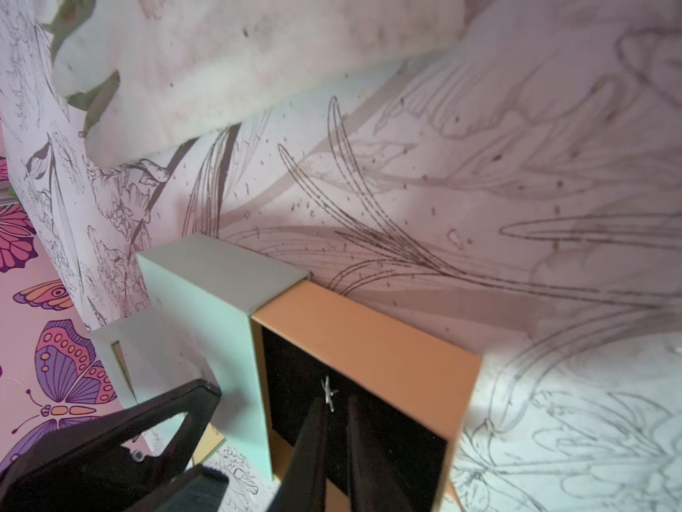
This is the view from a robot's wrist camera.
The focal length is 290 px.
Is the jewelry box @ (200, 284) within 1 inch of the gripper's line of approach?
Nope.

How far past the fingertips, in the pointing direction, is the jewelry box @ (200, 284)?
4.0 centimetres.

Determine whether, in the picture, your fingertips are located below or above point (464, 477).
Above.

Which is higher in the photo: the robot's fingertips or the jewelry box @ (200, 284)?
The jewelry box @ (200, 284).

